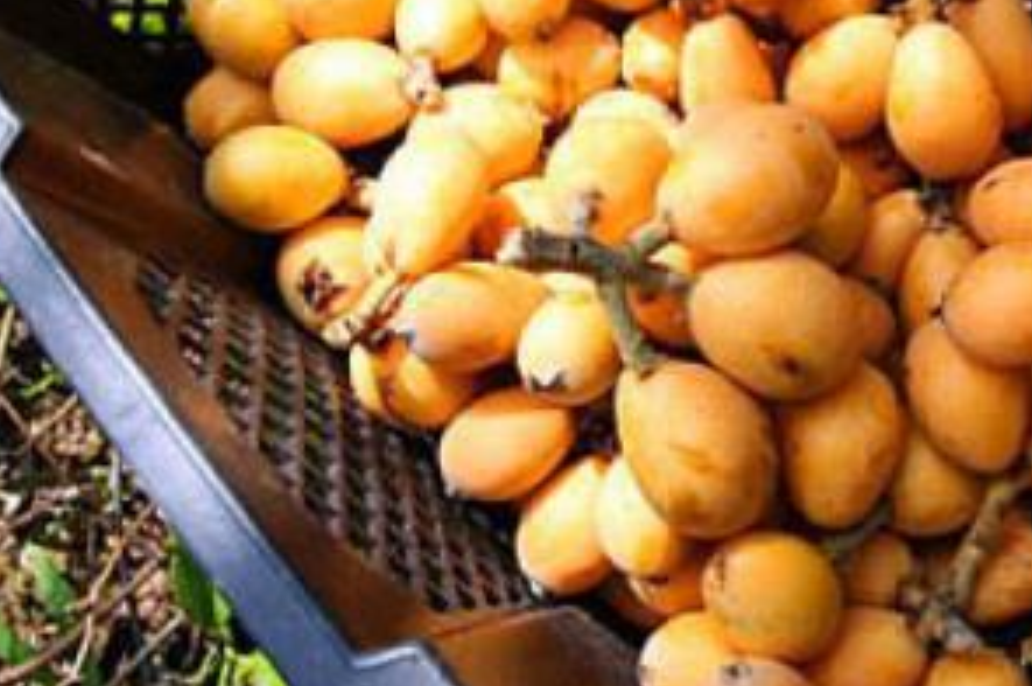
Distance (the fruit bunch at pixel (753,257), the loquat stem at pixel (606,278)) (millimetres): 41
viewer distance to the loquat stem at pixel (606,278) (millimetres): 596
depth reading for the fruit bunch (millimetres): 611
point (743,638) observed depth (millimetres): 613
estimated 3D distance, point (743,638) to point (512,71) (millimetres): 194
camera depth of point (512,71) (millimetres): 703
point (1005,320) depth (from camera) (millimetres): 615
